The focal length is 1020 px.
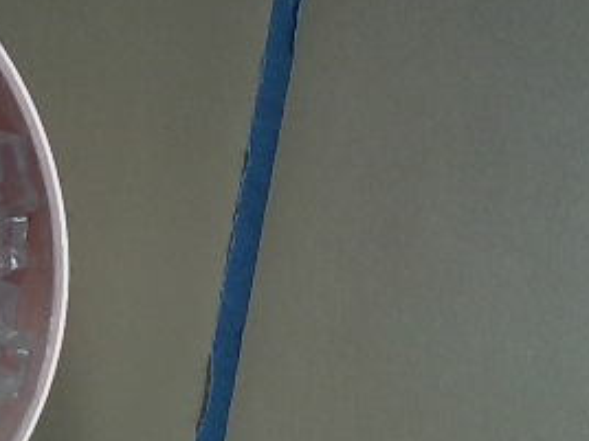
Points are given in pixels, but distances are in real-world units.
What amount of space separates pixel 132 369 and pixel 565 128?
0.171m

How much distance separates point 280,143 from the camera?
35.2 centimetres

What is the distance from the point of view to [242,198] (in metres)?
0.352

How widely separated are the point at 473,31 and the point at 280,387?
13.9 centimetres

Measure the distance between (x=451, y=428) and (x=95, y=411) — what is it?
0.125 m

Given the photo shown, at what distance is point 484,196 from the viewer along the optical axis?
1.170ft

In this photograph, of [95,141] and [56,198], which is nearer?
[56,198]

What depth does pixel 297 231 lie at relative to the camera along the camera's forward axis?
35.3 cm

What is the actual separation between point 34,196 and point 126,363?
0.327 feet

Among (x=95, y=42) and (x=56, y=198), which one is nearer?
(x=56, y=198)

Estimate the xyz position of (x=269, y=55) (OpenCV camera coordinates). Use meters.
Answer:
(-0.009, -0.056, 0.351)

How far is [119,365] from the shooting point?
13.81 inches

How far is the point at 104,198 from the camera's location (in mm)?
349

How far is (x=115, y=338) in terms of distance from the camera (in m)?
0.350

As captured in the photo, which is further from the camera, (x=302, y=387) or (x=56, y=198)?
(x=302, y=387)

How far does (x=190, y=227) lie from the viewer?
0.351 metres

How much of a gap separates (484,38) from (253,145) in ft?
0.282

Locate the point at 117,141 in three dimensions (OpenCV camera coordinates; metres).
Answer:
(-0.061, -0.027, 0.349)

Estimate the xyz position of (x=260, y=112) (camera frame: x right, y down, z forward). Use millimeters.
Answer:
(-12, -37, 351)

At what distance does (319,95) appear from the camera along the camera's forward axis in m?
0.353

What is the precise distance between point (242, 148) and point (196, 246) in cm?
3.8
